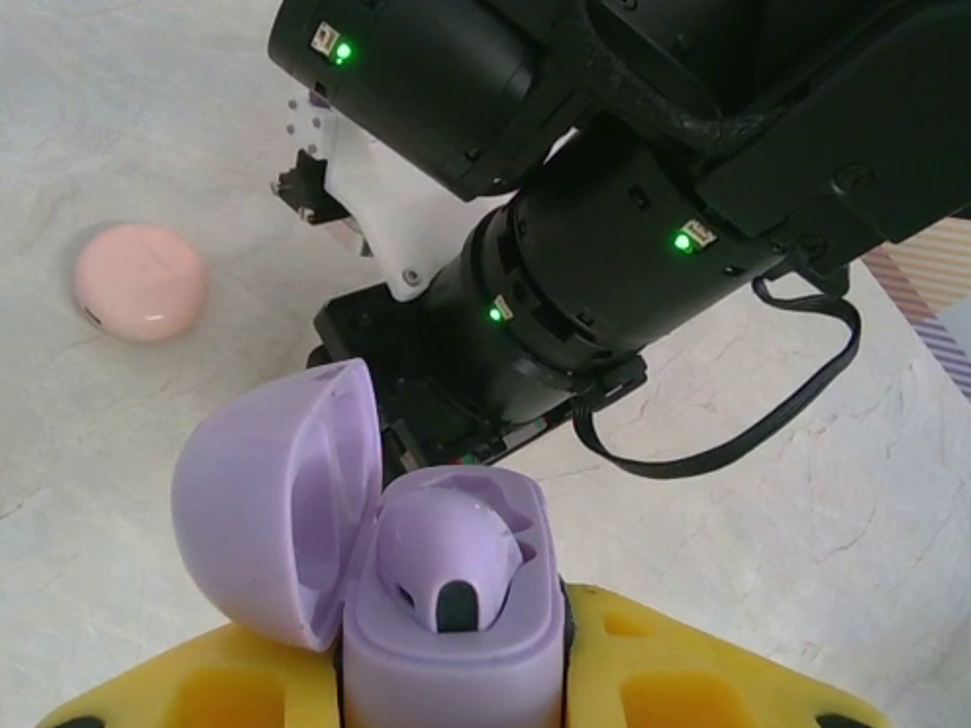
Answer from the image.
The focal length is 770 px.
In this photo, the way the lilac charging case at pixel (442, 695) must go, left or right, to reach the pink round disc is left.
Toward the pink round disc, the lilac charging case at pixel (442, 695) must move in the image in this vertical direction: up.
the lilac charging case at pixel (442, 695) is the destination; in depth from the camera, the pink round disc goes closer
